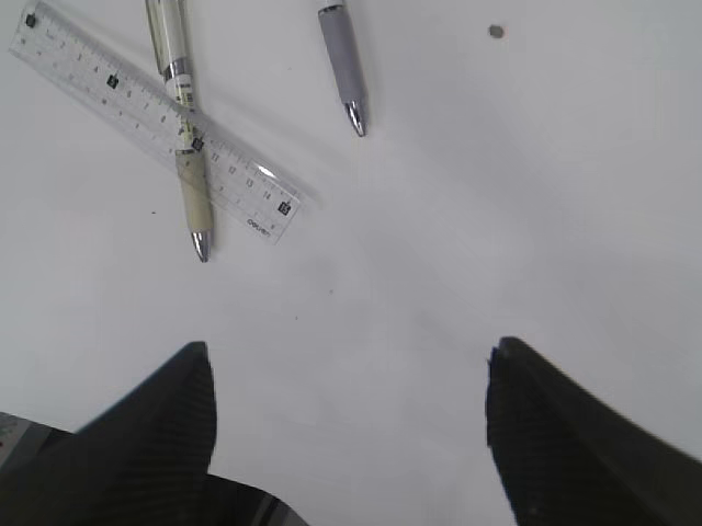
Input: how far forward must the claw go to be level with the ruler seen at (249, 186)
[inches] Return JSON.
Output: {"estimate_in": 5.4}
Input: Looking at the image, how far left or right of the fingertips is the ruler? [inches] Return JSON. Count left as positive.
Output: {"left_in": 1.7}
